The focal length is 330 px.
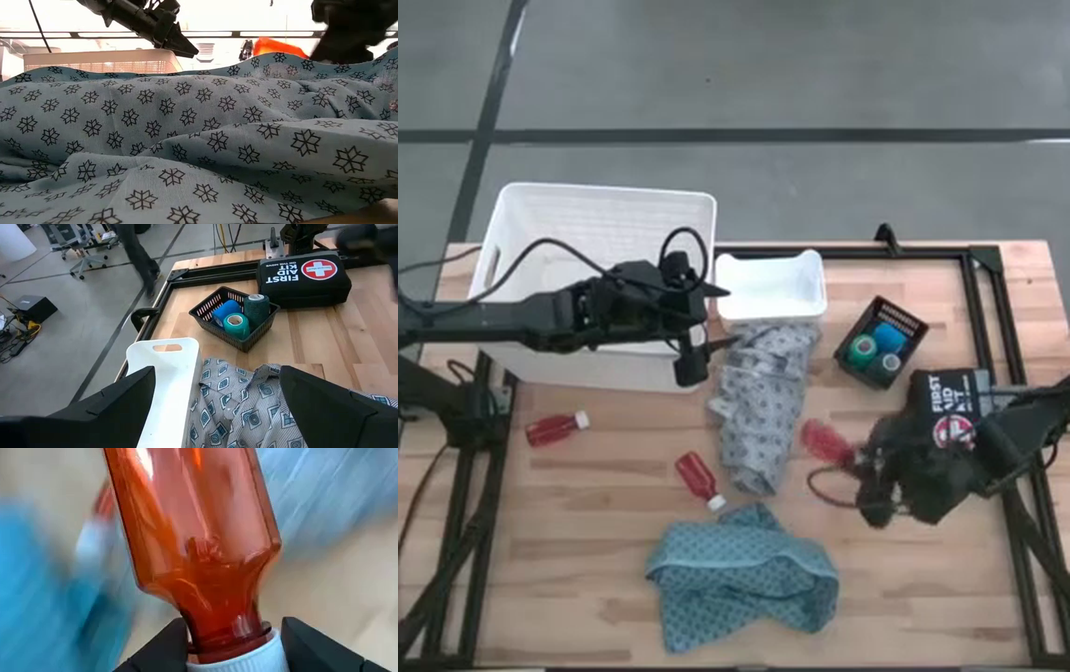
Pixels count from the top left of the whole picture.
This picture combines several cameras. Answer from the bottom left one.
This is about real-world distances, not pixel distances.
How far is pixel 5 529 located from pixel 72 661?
0.135 metres

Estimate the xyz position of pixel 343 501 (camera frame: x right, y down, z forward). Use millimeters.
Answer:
(93, -38, 213)

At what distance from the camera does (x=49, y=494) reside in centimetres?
39.2

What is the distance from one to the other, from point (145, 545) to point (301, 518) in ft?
0.495

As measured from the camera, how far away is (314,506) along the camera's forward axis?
211 mm

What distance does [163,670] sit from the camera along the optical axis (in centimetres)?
7.0

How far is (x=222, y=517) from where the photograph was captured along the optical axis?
0.292 feet

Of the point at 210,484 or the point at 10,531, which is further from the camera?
the point at 10,531

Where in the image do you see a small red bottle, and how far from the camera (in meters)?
(187,511), 0.088 meters

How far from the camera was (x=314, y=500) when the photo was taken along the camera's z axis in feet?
0.688

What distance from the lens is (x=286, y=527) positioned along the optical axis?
0.218 m

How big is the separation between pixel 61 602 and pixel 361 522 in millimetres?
238

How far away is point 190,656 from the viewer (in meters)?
0.092

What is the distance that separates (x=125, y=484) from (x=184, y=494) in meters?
0.017

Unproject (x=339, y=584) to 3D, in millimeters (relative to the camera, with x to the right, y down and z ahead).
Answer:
(102, 17, 235)

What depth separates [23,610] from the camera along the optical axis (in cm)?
23.6

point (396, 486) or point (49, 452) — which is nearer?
point (396, 486)

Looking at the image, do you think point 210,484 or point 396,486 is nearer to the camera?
point 210,484
